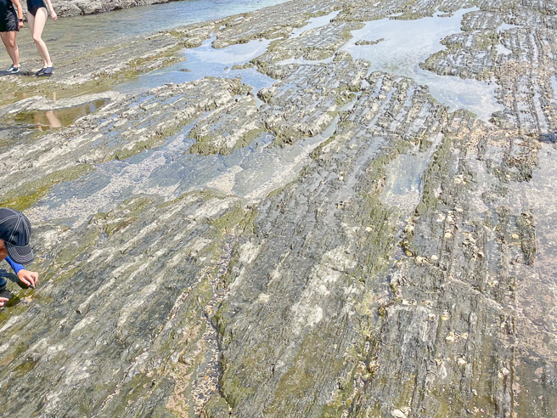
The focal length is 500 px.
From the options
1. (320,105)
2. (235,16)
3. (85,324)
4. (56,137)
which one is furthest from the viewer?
(235,16)

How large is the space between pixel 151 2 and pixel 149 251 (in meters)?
19.8

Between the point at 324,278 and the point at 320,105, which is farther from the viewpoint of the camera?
the point at 320,105

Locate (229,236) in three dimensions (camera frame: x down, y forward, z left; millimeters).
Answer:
(271, 4897, 489)

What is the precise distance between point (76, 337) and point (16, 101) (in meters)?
6.30

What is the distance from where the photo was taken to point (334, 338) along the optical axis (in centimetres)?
370

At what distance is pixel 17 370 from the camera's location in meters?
3.34

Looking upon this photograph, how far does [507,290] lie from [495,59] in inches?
328

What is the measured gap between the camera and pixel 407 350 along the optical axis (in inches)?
142

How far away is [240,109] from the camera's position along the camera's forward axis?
8076 mm

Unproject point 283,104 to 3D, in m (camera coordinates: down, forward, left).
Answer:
(-1.76, 8.34, -0.07)

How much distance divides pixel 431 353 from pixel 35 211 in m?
4.20

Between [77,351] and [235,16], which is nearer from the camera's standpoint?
[77,351]

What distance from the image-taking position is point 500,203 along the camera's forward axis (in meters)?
5.48

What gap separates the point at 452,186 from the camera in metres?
5.80

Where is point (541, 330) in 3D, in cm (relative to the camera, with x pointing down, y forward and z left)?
(87, 383, -189)

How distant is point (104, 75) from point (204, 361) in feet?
26.4

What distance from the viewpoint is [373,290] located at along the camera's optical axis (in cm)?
417

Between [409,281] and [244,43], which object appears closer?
[409,281]

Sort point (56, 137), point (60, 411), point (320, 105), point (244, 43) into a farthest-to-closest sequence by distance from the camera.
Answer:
point (244, 43), point (320, 105), point (56, 137), point (60, 411)

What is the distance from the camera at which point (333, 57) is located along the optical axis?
11256 millimetres

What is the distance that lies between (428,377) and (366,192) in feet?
8.57

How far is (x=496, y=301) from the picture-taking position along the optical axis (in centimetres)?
411
